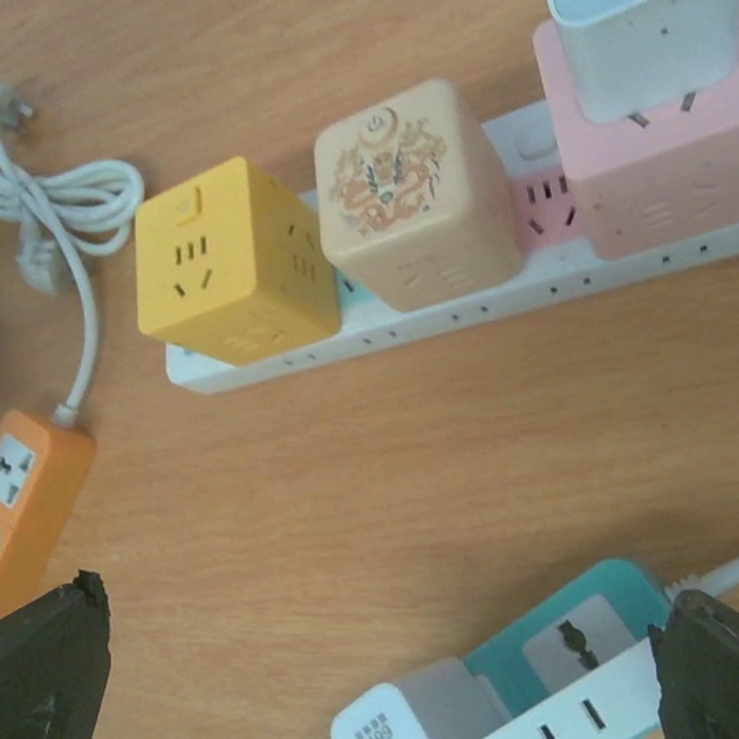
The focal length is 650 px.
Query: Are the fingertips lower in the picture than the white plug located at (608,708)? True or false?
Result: false
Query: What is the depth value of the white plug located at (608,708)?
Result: 15.5 cm
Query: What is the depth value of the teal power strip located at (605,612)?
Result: 21.0 cm
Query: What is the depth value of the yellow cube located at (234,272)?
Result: 23.7 cm
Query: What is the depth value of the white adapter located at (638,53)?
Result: 15.8 cm
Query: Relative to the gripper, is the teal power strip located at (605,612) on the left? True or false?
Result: false
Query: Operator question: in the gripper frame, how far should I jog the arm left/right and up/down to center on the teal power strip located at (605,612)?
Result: 7.2 cm right; 8.4 cm down
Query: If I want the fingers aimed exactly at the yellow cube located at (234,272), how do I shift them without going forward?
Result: 5.4 cm left; 0.8 cm up
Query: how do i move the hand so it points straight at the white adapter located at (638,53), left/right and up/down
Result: 6.2 cm right; 7.8 cm up
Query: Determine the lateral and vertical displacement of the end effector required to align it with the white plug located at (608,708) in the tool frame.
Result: 5.4 cm right; 6.3 cm down
